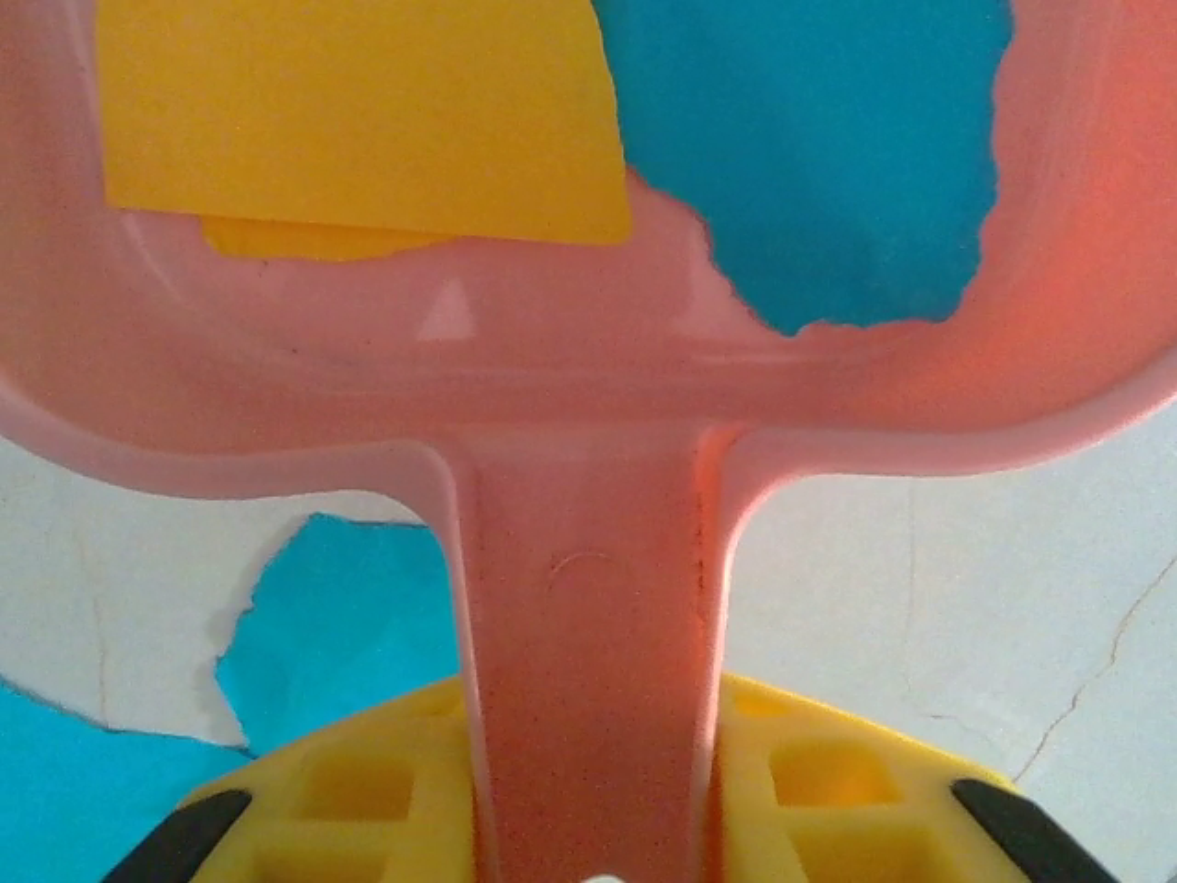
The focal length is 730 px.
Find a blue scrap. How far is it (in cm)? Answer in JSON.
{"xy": [828, 148], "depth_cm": 9.4}
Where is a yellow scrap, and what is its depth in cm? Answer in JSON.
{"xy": [368, 111], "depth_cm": 8.9}
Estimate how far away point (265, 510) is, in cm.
11.7
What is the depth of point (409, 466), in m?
0.061
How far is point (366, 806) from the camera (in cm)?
7.5
